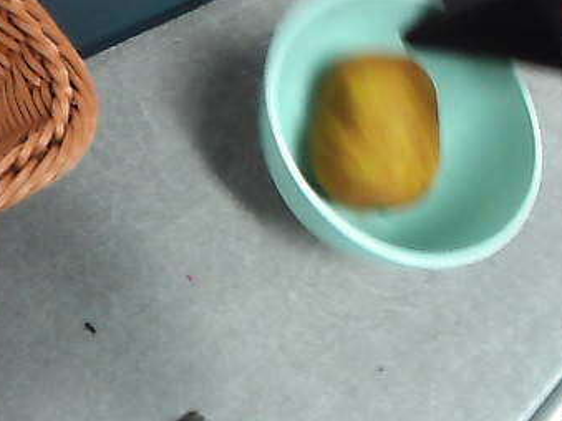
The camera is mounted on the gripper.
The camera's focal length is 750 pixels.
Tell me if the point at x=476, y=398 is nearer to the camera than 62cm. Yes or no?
yes

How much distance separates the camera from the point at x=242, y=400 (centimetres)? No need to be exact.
approximately 31cm

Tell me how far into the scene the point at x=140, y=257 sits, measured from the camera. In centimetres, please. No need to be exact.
approximately 32cm

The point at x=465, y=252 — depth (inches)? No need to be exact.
approximately 12in

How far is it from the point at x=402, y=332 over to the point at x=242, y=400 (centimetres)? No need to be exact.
approximately 8cm

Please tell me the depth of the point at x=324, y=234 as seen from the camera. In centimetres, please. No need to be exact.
approximately 31cm

